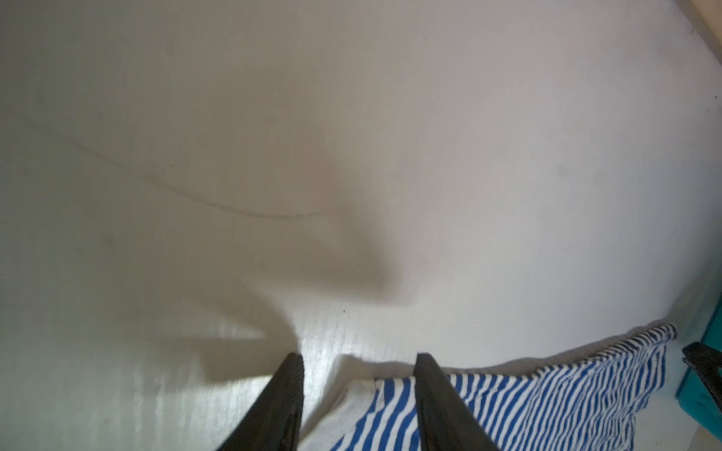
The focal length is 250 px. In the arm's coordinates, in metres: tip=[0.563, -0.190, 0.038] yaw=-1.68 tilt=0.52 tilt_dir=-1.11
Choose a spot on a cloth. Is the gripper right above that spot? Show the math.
Cloth: pixel (565, 407)
Where the gripper would land: (347, 347)
Gap right in the picture ≈ 0.181 m
Gap up in the picture ≈ -0.104 m
Picture right, in the arm's axes = (cos(yaw), sin(yaw)) = (cos(-1.68), sin(-1.68)) = (-0.109, -0.994)
Picture up, in the arm's axes = (-sin(yaw), cos(yaw)) = (0.994, -0.109)
Move = gap right × picture right + gap up × picture up = 0.181 × (-0.109, -0.994) + (-0.104) × (0.994, -0.109) = (-0.123, -0.169) m
Goal = tip + move = (0.563, -0.190) + (-0.123, -0.169) = (0.440, -0.359) m
Length of the move = √((-0.123)² + (-0.169)²) = 0.209 m
Lined up (within 0.02 m)? 0.209 ≥ 0.02, so no
